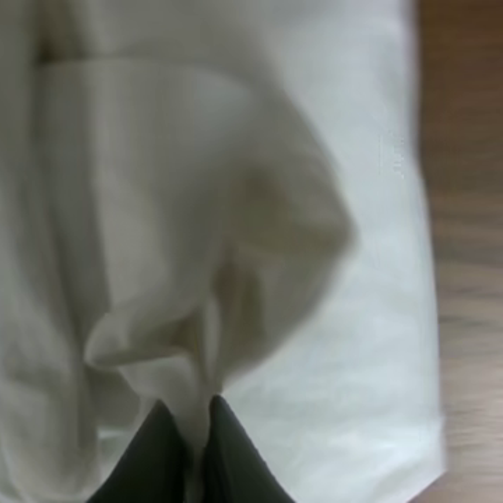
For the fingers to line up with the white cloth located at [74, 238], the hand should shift 1.4 in left.
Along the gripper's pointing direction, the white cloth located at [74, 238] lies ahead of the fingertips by 2.2 in.
